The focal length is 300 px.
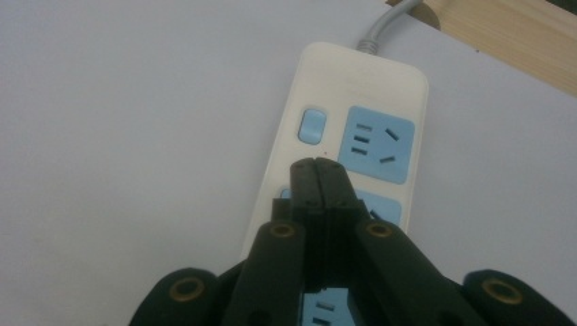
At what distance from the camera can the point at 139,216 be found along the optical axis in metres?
0.159

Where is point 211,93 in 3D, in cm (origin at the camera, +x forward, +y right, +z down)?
(18.1, -4.7, -4.3)

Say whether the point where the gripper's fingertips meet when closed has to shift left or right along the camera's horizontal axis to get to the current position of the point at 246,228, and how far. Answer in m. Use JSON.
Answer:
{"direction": "left", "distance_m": 0.031}

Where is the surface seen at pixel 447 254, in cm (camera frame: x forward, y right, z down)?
(16.7, 9.0, 5.2)

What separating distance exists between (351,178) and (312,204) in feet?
0.220

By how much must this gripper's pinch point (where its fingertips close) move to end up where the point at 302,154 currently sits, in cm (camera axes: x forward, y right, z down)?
(3.3, -0.2, -1.1)

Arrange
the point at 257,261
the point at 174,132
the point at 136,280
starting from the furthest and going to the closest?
the point at 174,132 → the point at 136,280 → the point at 257,261

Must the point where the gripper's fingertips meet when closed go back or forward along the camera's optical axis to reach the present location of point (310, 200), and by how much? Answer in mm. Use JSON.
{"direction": "back", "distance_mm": 30}

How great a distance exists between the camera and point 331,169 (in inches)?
3.99

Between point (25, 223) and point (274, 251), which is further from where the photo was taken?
point (25, 223)

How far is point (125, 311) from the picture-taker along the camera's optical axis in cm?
14.7

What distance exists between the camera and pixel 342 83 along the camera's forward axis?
0.158m

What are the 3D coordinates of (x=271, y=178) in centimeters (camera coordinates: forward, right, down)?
(14.2, -0.8, 0.8)

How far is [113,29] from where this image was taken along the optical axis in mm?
188

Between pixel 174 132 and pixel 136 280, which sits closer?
pixel 136 280

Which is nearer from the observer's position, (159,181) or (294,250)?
(294,250)

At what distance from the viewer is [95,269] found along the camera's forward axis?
0.494ft

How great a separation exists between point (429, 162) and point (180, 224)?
15.0cm

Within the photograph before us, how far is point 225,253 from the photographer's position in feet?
0.517

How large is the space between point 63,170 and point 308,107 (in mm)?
139

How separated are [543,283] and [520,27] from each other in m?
0.205

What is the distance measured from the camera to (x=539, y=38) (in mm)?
245

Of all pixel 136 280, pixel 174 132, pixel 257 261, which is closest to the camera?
pixel 257 261

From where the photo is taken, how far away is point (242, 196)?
166mm

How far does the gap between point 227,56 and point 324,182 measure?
133 millimetres

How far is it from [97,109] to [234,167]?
8.9cm

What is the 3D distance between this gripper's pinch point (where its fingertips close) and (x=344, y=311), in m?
0.061
